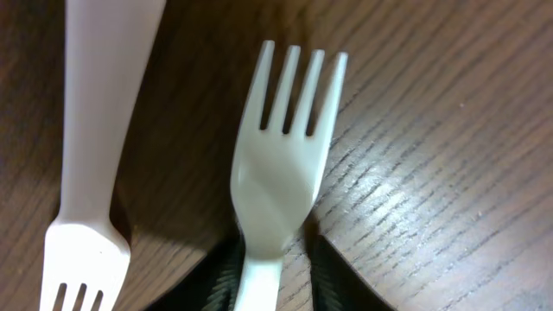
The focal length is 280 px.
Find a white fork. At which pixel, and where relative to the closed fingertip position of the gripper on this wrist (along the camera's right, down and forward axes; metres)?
[281,173], offset (0.002, -0.029, -0.015)

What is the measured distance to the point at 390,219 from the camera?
0.093 m

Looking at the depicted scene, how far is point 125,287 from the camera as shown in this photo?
0.103 metres

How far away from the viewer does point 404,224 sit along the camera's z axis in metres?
0.094

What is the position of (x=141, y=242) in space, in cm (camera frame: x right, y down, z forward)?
(-4.5, 3.0, 9.5)

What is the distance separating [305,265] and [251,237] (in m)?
0.027

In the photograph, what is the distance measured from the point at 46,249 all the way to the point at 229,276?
6.4cm

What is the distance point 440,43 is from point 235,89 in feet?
0.176

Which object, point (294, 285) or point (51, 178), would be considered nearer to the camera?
point (51, 178)

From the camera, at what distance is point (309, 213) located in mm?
92

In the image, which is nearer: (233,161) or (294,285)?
(233,161)

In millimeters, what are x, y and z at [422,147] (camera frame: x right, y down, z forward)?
(44, -2, 83)

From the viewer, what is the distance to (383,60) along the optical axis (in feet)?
0.237

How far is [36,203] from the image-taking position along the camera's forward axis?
87 mm

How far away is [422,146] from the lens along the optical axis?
0.083 m

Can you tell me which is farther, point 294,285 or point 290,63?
point 294,285

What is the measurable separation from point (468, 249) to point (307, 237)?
0.194 ft

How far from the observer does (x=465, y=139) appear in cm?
8.2
